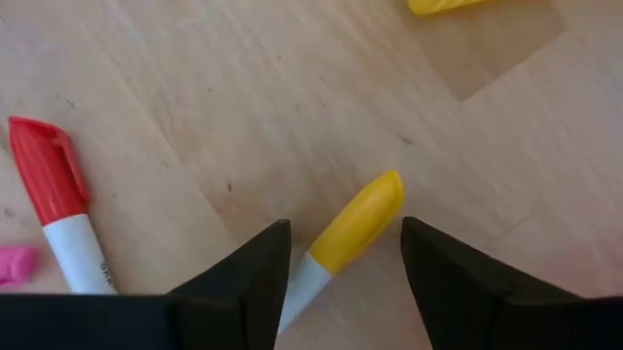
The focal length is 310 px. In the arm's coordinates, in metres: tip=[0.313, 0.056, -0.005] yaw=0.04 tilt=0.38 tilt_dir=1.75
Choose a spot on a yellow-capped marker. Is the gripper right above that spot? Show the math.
Yellow-capped marker: pixel (352, 228)
Going straight down, the gripper lands at: (344, 229)
Offset right in the image ≈ 0.002 m
Offset up in the image ≈ 0.000 m
Image right, in the arm's axes = (cos(yaw), sin(yaw)) = (cos(0.04), sin(0.04)) = (0.999, 0.040)
Image up, in the arm's axes = (-sin(yaw), cos(yaw)) = (-0.040, 0.999)
Move = offset right × image right + offset up × image up = 0.002 × (0.999, 0.040) + 0.000 × (-0.040, 0.999) = (0.002, 0.000) m
New position = tip + move = (0.313, 0.056) + (0.002, 0.000) = (0.315, 0.056) m
Length of the move = √(0.002² + 0.000²) = 0.002 m
Lined up (within 0.02 m)? 0.002 < 0.02, so yes
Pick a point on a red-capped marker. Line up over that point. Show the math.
Red-capped marker: pixel (56, 202)
Going straight down, the gripper lands at: (344, 229)
Offset right in the image ≈ -0.098 m
Offset up in the image ≈ 0.009 m
Image right, in the arm's axes = (cos(yaw), sin(yaw)) = (cos(0.04), sin(0.04)) = (0.999, 0.040)
Image up, in the arm's axes = (-sin(yaw), cos(yaw)) = (-0.040, 0.999)
Move = offset right × image right + offset up × image up = -0.098 × (0.999, 0.040) + 0.009 × (-0.040, 0.999) = (-0.098, 0.005) m
New position = tip + move = (0.313, 0.056) + (-0.098, 0.005) = (0.215, 0.061) m
Length of the move = √((-0.098)² + 0.005²) = 0.098 m
Already lined up (within 0.02 m)? 0.098 ≥ 0.02, so no
